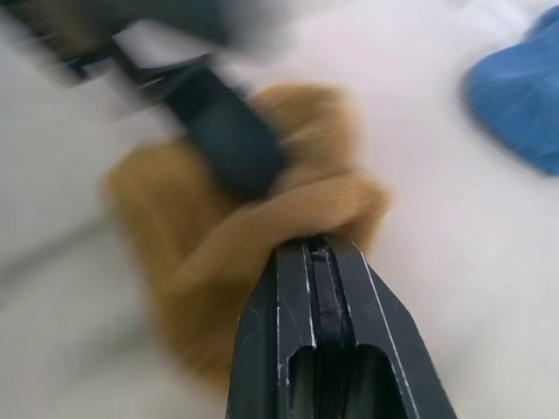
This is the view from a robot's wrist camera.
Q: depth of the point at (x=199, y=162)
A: 11.6 cm.
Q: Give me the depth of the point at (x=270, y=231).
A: 8.2 cm.
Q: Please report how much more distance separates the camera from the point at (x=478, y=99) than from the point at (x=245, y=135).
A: 8.9 cm.
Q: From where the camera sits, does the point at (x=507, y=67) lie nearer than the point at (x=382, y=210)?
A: No.
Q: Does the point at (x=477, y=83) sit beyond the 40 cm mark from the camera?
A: No.
